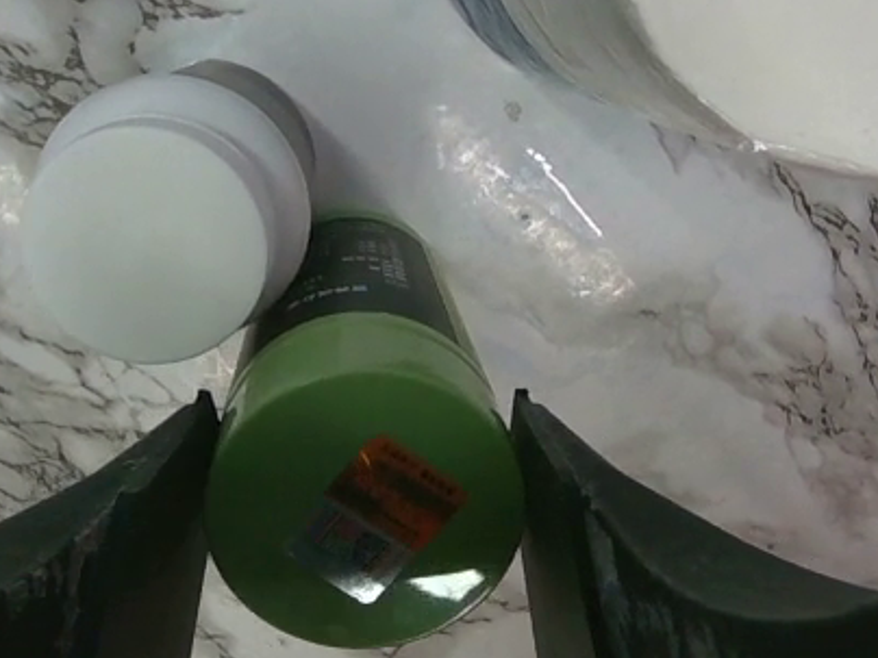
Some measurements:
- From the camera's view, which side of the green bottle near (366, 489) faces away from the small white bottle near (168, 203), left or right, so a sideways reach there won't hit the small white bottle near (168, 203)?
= right
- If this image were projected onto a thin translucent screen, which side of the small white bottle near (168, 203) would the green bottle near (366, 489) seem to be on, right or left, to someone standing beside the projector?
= right
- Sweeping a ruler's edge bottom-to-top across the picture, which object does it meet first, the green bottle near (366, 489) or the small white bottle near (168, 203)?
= the green bottle
